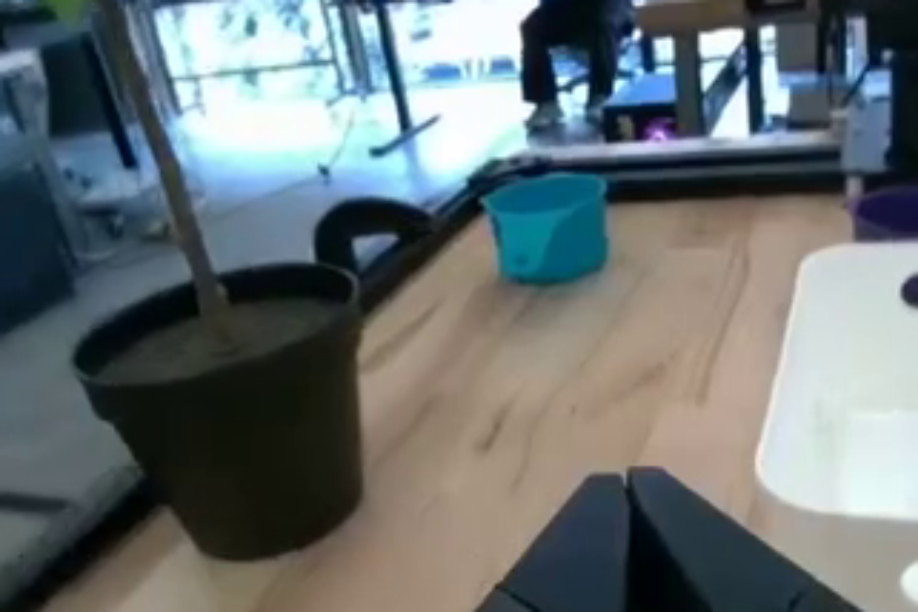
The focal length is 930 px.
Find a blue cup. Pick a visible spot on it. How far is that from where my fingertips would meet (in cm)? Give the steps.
Where the fingertips would meet: pixel (621, 512), depth ~ 11.0 cm
Blue cup: pixel (556, 224), depth ~ 61.0 cm
Forward = object depth - fingertip depth = 61.0 - 11.0 = 50.0 cm
Right of the fingertips ~ 0.4 cm
Down from the fingertips ~ -10.2 cm
Total distance = sqrt(forward**2 + right**2 + down**2) = sqrt(50.0**2 + 0.4**2 + (-10.2)**2) = 51.0 cm
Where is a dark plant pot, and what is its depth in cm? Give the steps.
Location: (244, 430)
Edges: (115, 425), (360, 403)
Size in the image = sqrt((360 - 115)**2 + (425 - 403)**2) = 246 px
Real size ~ 9.9 cm
Distance from the camera = focal length * real size / size in the image = 930 * 9.9 / 246 = 37.4 cm
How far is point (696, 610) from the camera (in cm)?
7.4
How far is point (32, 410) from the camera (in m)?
2.634
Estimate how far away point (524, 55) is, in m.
4.178
